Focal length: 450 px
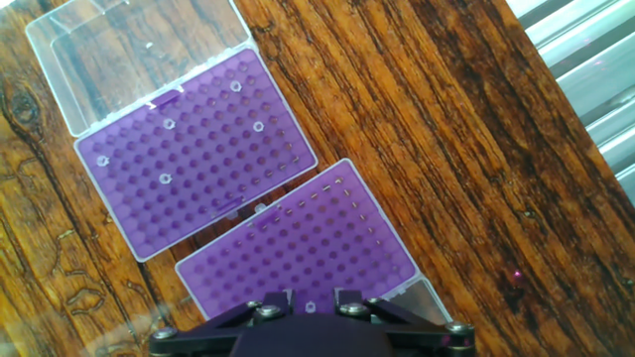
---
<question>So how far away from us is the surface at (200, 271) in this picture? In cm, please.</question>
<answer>Looks like 26.3 cm.</answer>
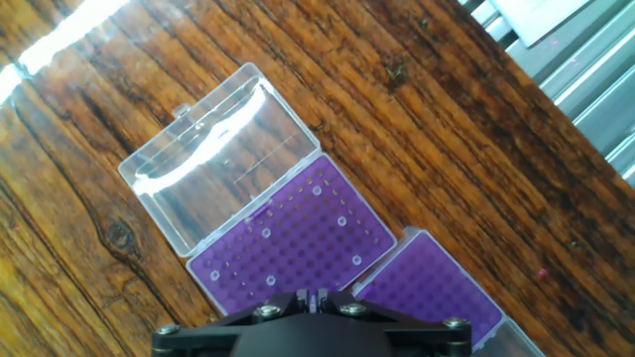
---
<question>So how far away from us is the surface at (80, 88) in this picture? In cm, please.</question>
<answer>Estimated at 35.2 cm.</answer>
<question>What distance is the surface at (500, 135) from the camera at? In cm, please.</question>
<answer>Approximately 35.5 cm.</answer>
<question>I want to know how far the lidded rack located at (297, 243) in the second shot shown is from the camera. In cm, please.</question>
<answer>Depth: 30.5 cm.</answer>
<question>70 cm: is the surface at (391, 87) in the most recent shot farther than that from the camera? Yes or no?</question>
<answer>no</answer>
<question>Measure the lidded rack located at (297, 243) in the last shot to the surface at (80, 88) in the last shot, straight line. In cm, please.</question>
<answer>I get 21.1 cm.</answer>
